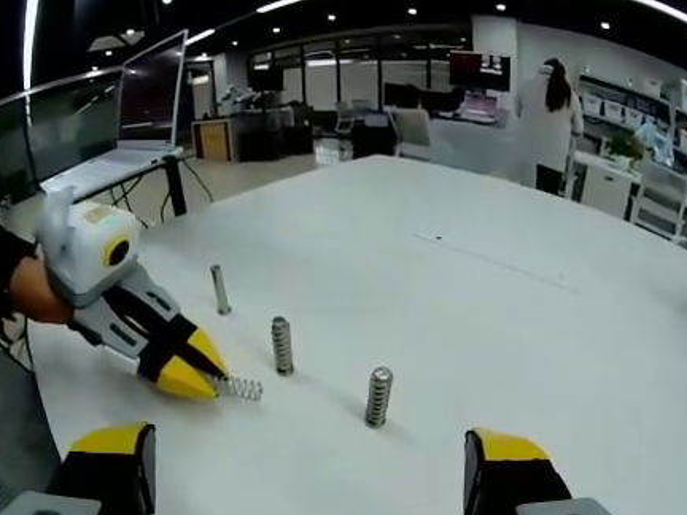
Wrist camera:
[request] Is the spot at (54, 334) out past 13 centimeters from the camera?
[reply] yes
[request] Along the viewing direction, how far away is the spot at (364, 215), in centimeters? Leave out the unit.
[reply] 65.2
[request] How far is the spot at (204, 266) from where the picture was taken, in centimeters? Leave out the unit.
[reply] 47.0
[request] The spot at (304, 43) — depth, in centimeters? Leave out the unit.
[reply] 558.7
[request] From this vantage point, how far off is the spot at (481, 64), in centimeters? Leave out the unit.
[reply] 277.7
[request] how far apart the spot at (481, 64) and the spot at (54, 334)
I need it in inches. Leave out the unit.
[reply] 144.3
